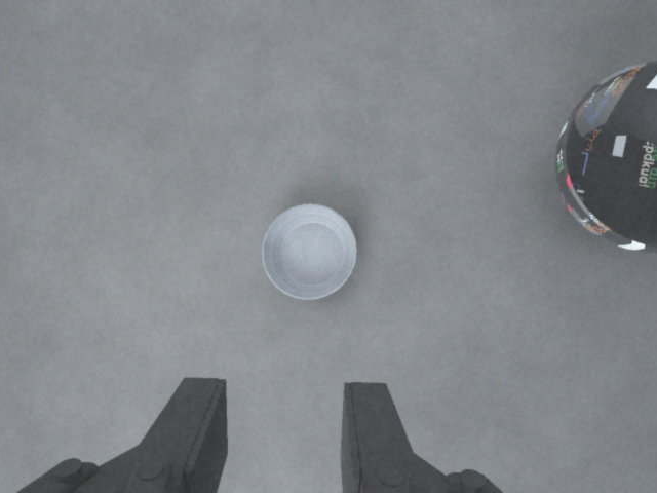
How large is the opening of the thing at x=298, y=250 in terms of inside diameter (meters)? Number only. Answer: 0.058
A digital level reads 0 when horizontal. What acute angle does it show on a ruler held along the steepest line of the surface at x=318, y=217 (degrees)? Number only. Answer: 51
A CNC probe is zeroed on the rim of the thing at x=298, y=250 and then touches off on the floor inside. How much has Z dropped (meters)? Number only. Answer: 0.012
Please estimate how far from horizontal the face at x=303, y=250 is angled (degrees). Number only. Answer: 0
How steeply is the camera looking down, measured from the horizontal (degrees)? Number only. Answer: 78
